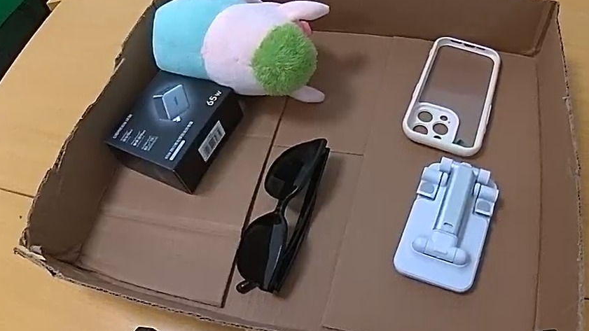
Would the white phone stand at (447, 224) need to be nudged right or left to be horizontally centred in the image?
Left
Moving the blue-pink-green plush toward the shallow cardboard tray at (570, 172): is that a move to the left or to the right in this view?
Right
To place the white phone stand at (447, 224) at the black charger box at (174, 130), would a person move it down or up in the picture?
Up
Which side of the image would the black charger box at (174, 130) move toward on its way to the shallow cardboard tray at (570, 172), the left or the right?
Right
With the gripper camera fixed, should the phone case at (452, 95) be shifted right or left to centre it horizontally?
Left
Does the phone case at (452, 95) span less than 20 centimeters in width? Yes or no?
Yes
